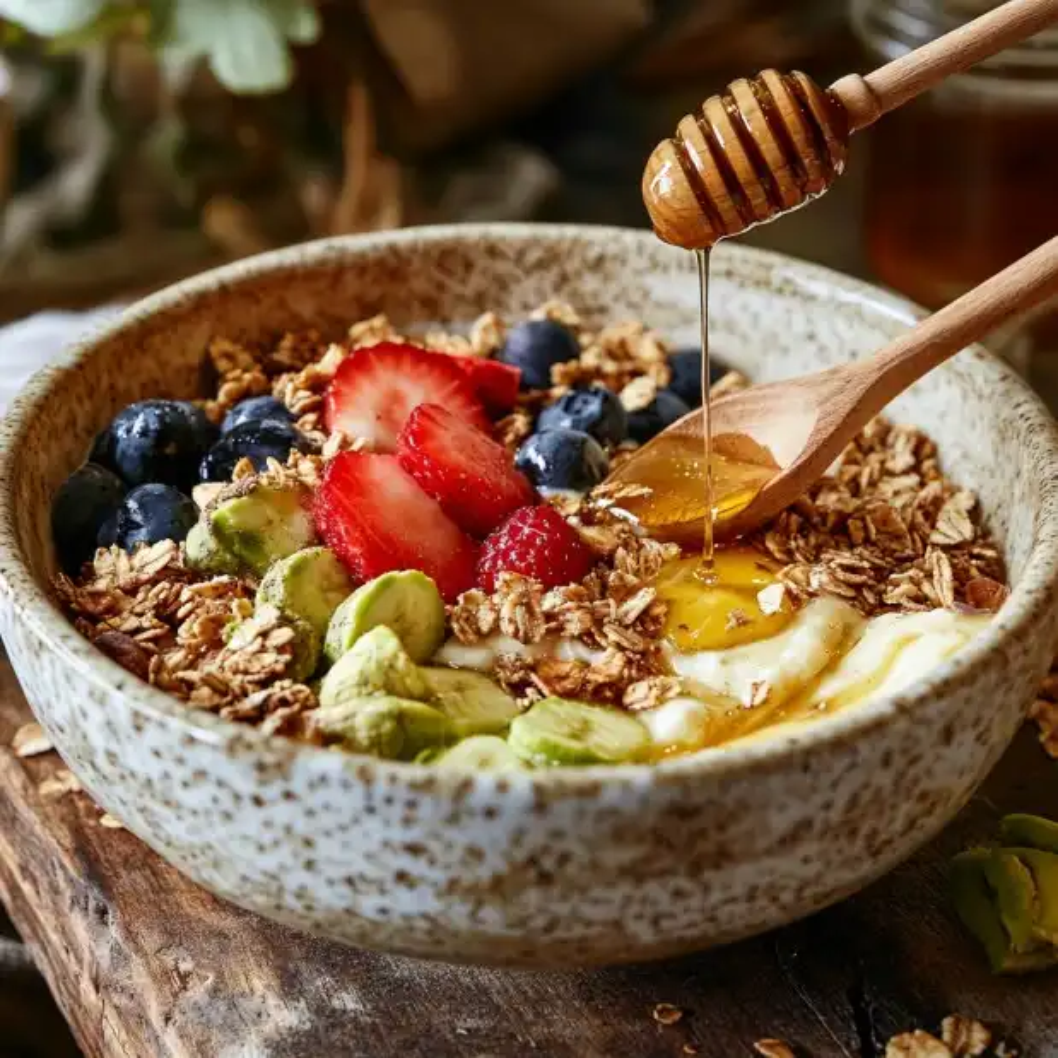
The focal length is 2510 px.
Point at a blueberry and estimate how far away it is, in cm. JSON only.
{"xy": [156, 443], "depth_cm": 39.7}
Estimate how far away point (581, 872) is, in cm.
31.4
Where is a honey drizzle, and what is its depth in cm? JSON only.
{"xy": [708, 414], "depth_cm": 39.2}
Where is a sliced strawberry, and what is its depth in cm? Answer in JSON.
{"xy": [395, 392], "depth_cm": 40.6}
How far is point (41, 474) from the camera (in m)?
0.389
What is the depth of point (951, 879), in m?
0.368
